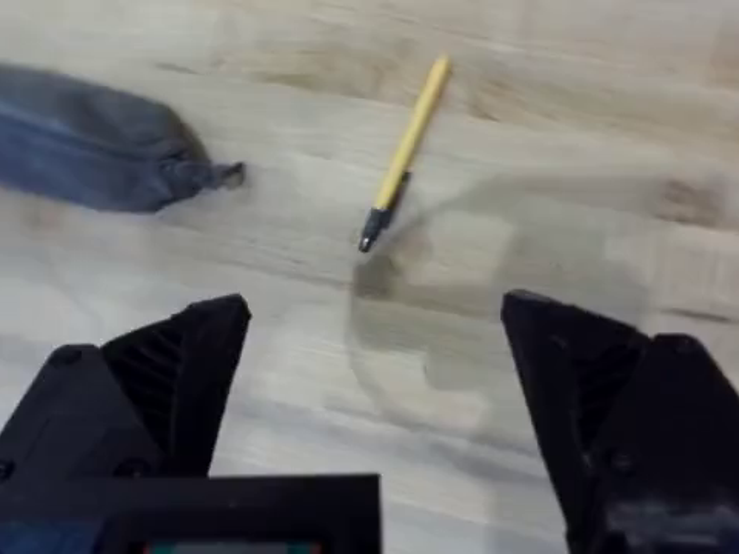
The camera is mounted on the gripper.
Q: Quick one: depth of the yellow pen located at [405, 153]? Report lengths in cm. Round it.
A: 39 cm.
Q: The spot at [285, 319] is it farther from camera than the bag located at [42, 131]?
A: Yes.
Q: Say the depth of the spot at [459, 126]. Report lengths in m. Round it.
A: 0.39 m.
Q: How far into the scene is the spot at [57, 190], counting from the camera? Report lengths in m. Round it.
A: 0.38 m.
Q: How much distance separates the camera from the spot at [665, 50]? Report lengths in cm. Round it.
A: 37 cm.
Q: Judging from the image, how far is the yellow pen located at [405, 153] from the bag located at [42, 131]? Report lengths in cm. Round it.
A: 23 cm.
